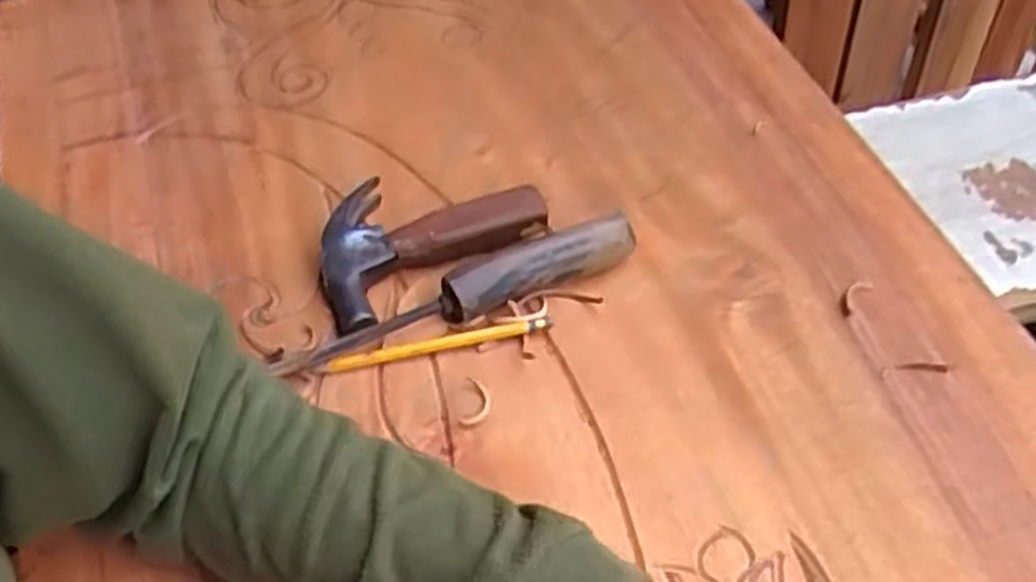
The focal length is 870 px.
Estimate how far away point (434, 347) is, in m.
0.527
